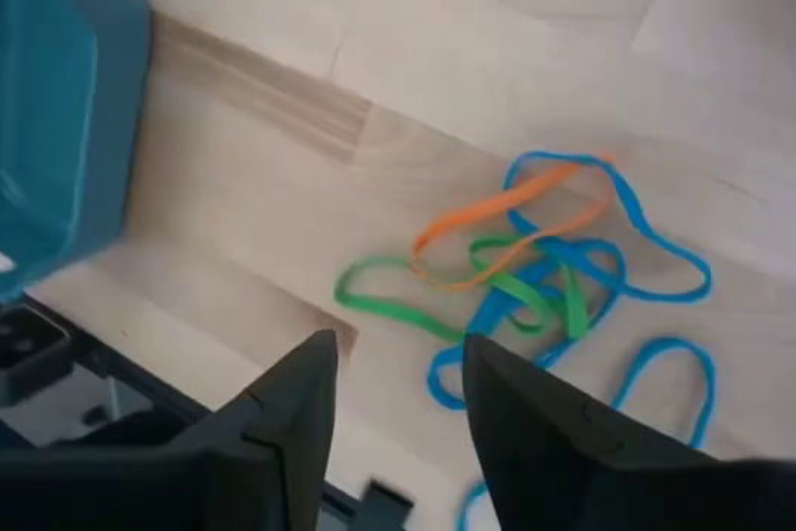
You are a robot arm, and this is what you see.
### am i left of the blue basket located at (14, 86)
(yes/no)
no

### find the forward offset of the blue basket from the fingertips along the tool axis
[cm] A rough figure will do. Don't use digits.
sixteen centimetres

